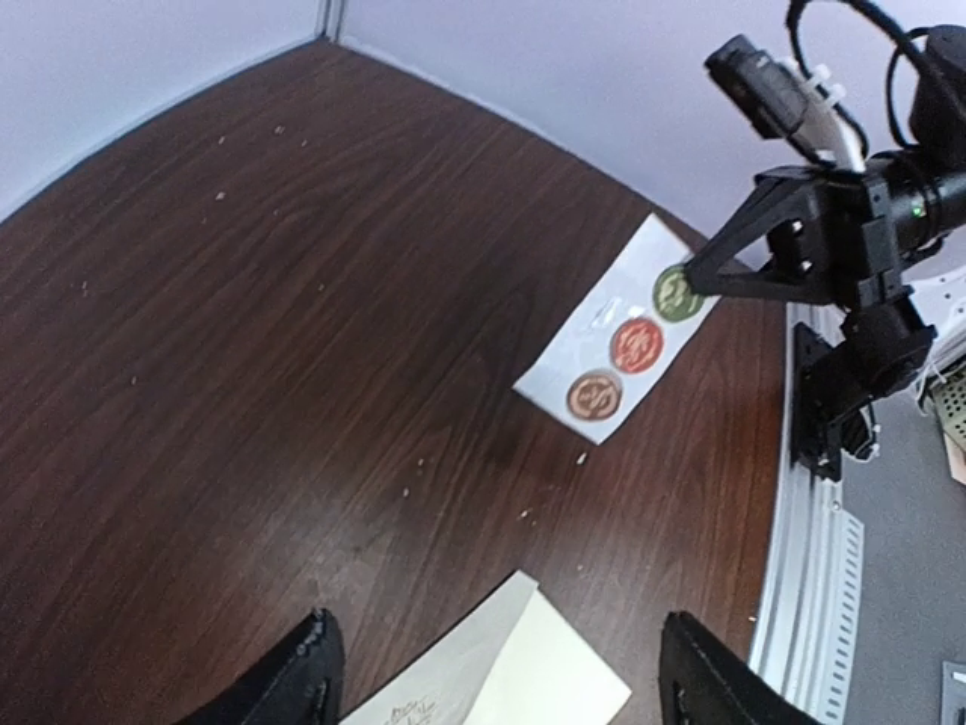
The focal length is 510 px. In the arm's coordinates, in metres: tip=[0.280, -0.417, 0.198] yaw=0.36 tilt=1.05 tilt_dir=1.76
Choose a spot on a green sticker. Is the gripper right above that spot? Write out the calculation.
Green sticker: at (675, 302)
Going straight down, the gripper lands at: (397, 663)
Error right in the image ≈ 0.108 m
Error up in the image ≈ 0.165 m
Image right, in the arm's axes = (cos(yaw), sin(yaw)) = (cos(0.36), sin(0.36)) = (0.936, 0.352)
Image up, in the arm's axes = (-sin(yaw), cos(yaw)) = (-0.352, 0.936)
Move = error right × image right + error up × image up = 0.108 × (0.936, 0.352) + 0.165 × (-0.352, 0.936) = (0.043, 0.192) m
Target = tip + move = (0.280, -0.417) + (0.043, 0.192) = (0.323, -0.225) m
Length of the move = √(0.043² + 0.192²) = 0.197 m
Lined up (within 0.02 m)? 0.197 ≥ 0.02, so no
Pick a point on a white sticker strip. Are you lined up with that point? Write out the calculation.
White sticker strip: at (622, 339)
Going straight down, the gripper lands at: (397, 663)
Error right in the image ≈ 0.086 m
Error up in the image ≈ 0.152 m
Image right, in the arm's axes = (cos(yaw), sin(yaw)) = (cos(0.36), sin(0.36)) = (0.936, 0.352)
Image up, in the arm's axes = (-sin(yaw), cos(yaw)) = (-0.352, 0.936)
Move = error right × image right + error up × image up = 0.086 × (0.936, 0.352) + 0.152 × (-0.352, 0.936) = (0.027, 0.173) m
Target = tip + move = (0.280, -0.417) + (0.027, 0.173) = (0.307, -0.244) m
Length of the move = √(0.027² + 0.173²) = 0.175 m
Lined up (within 0.02 m)? 0.175 ≥ 0.02, so no
